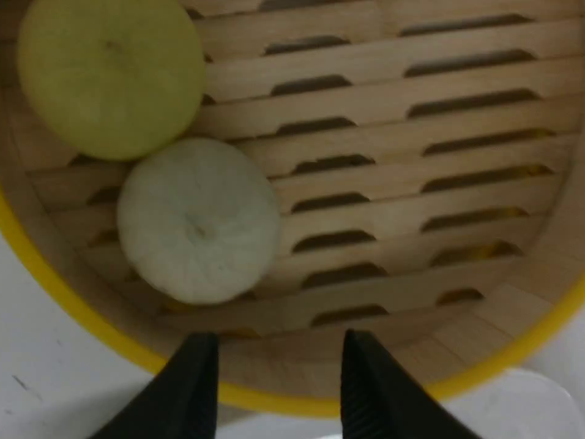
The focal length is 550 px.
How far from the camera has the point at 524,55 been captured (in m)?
0.21

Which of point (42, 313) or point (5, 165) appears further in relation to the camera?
point (42, 313)

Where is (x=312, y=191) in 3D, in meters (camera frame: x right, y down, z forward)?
(0.007, -0.010, 0.203)

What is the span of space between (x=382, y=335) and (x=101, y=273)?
0.11 meters

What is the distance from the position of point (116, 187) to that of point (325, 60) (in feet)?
0.28

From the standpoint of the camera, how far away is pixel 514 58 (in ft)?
0.69

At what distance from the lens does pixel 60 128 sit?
16.7cm

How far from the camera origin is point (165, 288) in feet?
0.59

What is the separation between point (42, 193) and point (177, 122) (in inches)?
2.13

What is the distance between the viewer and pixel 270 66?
195 mm

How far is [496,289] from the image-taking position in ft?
0.69

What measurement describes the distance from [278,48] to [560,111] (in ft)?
0.35

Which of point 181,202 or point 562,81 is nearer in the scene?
point 181,202

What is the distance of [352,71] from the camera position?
0.20 meters

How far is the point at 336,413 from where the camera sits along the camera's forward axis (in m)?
0.17

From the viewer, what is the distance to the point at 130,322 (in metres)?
0.18

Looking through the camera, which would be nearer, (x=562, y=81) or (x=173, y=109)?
(x=173, y=109)

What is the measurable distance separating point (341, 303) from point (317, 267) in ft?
0.05

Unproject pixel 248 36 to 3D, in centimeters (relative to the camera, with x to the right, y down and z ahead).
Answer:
(-1.5, -6.4, 19.3)

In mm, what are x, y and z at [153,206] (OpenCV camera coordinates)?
(-45, -4, 177)

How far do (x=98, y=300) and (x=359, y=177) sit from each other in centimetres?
10.1
